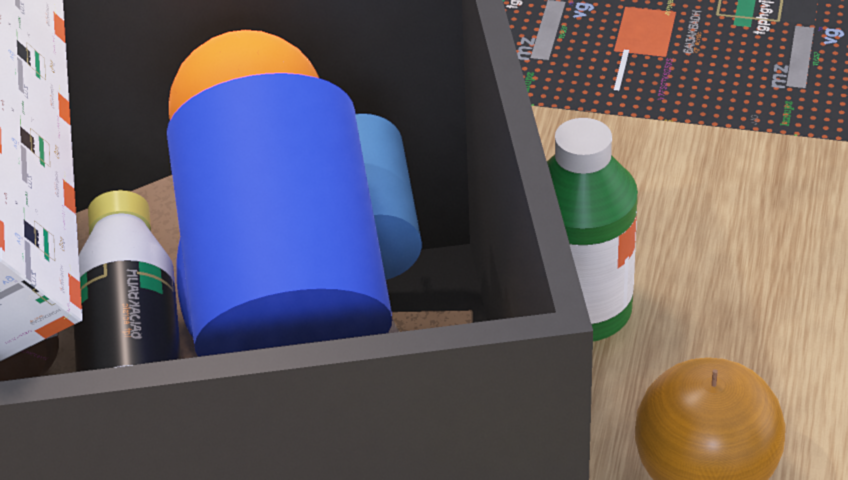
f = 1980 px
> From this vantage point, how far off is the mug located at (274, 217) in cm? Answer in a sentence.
Seen from the camera, the mug located at (274, 217) lies at a depth of 85.5 cm.
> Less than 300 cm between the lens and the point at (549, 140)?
yes
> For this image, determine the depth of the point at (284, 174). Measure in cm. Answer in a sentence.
The point at (284, 174) has a depth from the camera of 86.5 cm.
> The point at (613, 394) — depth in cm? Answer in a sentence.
The distance from the camera to the point at (613, 394) is 108.7 cm.
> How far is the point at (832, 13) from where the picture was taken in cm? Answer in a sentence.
The depth of the point at (832, 13) is 272.0 cm.
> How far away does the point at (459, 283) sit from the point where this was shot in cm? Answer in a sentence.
The z-distance from the camera to the point at (459, 283) is 115.0 cm.
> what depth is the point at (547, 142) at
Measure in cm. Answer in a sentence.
The depth of the point at (547, 142) is 124.2 cm.
